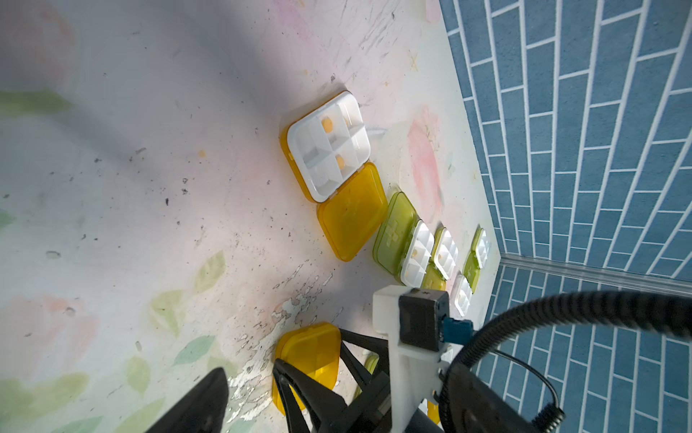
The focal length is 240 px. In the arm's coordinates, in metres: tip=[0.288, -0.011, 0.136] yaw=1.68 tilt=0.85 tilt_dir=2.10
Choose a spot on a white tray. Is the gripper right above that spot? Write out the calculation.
White tray: at (328, 150)
Going straight down, the gripper lands at: (218, 285)
Error right in the image ≈ 0.105 m
Error up in the image ≈ 0.100 m
Image right, in the arm's axes = (cos(yaw), sin(yaw)) = (cos(1.68), sin(1.68)) = (-0.109, 0.994)
Image up, in the arm's axes = (-sin(yaw), cos(yaw)) = (-0.994, -0.109)
Move = error right × image right + error up × image up = 0.105 × (-0.109, 0.994) + 0.100 × (-0.994, -0.109) = (-0.111, 0.093) m
Goal = tip + move = (0.288, -0.011) + (-0.111, 0.093) = (0.177, 0.082) m
Distance to move = √((-0.111)² + 0.093²) = 0.145 m
Lined up (within 0.02 m)? 0.145 ≥ 0.02, so no
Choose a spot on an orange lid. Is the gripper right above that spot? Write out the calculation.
Orange lid: at (352, 221)
Going straight down, the gripper lands at: (218, 285)
Error right in the image ≈ 0.147 m
Error up in the image ≈ 0.032 m
Image right, in the arm's axes = (cos(yaw), sin(yaw)) = (cos(1.68), sin(1.68)) = (-0.109, 0.994)
Image up, in the arm's axes = (-sin(yaw), cos(yaw)) = (-0.994, -0.109)
Move = error right × image right + error up × image up = 0.147 × (-0.109, 0.994) + 0.032 × (-0.994, -0.109) = (-0.048, 0.143) m
Goal = tip + move = (0.288, -0.011) + (-0.048, 0.143) = (0.240, 0.132) m
Distance to move = √((-0.048)² + 0.143²) = 0.151 m
Lined up (within 0.02 m)? 0.151 ≥ 0.02, so no
